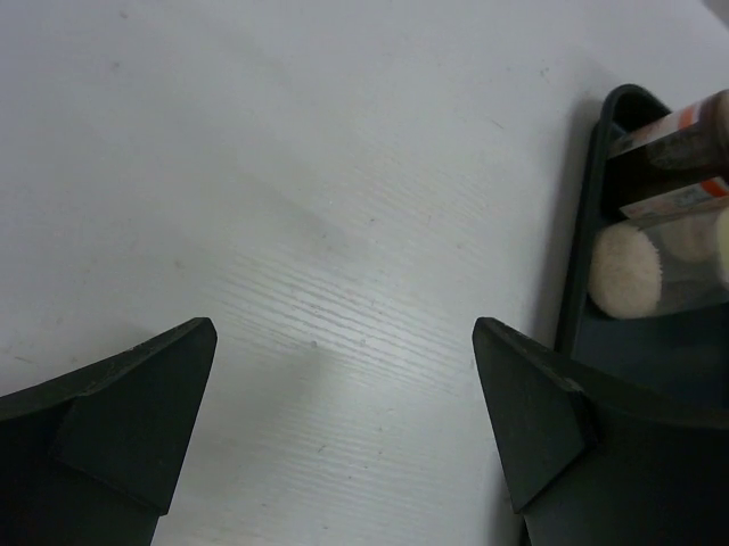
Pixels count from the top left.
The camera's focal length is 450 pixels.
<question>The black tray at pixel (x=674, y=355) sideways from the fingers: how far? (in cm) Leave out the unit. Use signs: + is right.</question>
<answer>+23.4</answer>
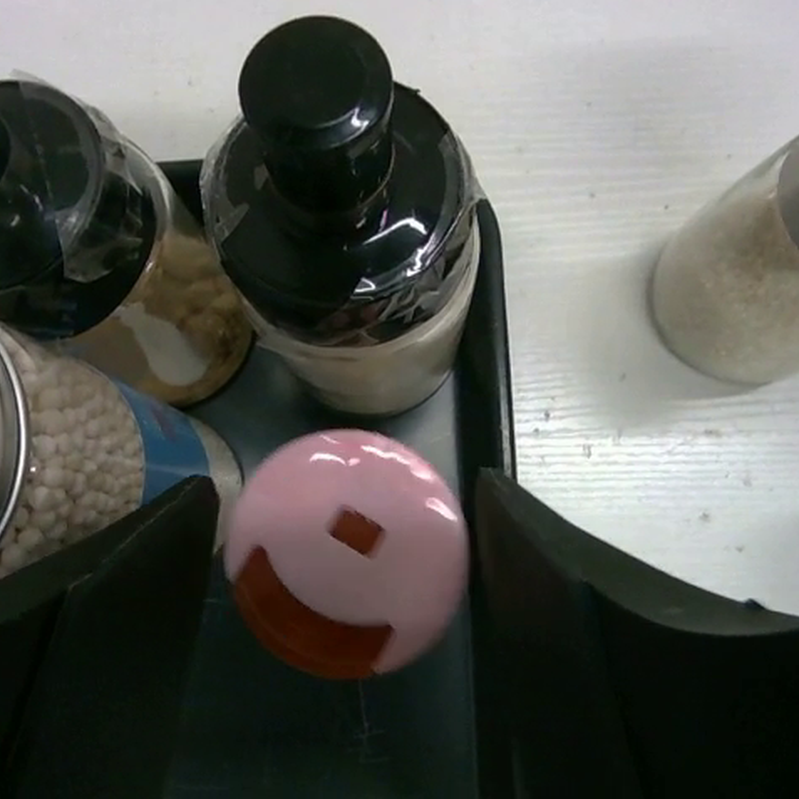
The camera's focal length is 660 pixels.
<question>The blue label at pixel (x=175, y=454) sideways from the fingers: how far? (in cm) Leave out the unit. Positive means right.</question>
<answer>-4.5</answer>
